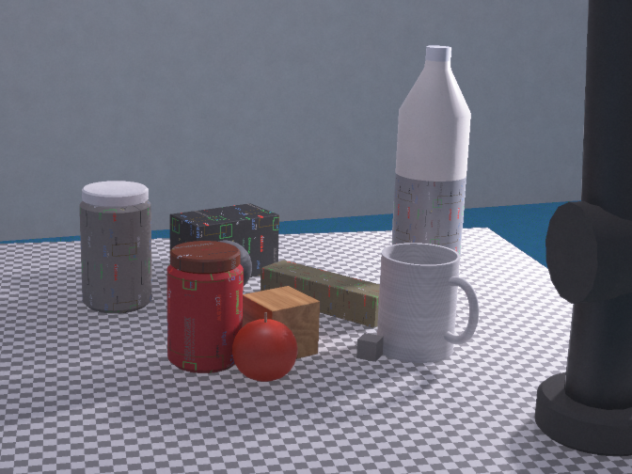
Query: Which has more distance from the camera: the jar seen at column 203, row 305 or the bottle seen at column 432, row 157?
Result: bottle
Query: Which of the block seen at column 370, row 347 or pixel column 215, row 435 is the shorter distance from the camera?
Result: pixel column 215, row 435
Query: Does pixel column 594, row 219 sit beyond the 200 centimeters mark from the camera?
Result: Nope.
Query: Which is closer to where the photo was taken from, pixel column 422, row 239 or pixel column 408, row 308?
Result: pixel column 408, row 308
Query: 60 centimeters: is pixel column 514, row 290 farther than that from the camera?
Result: Yep.
Query: If I drew a straight line from the jar seen at column 203, row 305 to pixel column 323, row 300, how long would it be? I need it in centimeters. Digits only.
Result: 23.6
Query: What's the range from the camera to pixel column 323, row 300? I need it in centimeters. Digits only.
Result: 122.7
Query: Quick one: depth of pixel column 138, row 285? I need it in centimeters. Digits only.
Result: 120.9
